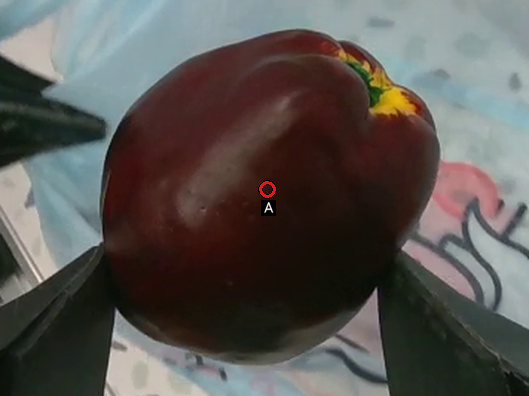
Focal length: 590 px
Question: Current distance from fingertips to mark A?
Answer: About 40 millimetres.

